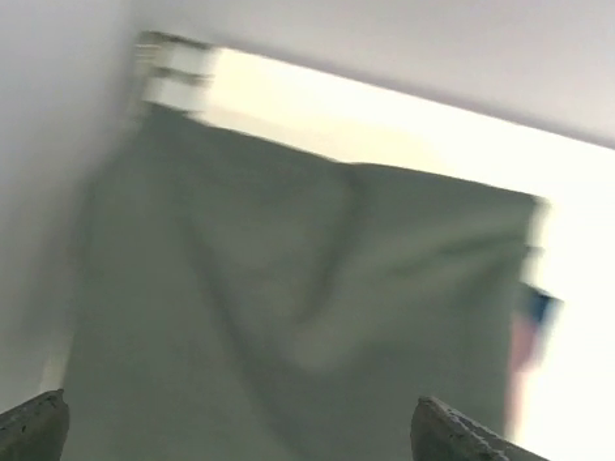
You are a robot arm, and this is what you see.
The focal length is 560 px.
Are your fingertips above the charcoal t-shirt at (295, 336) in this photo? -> No.
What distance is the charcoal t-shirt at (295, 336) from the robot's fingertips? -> ~13.1 cm.
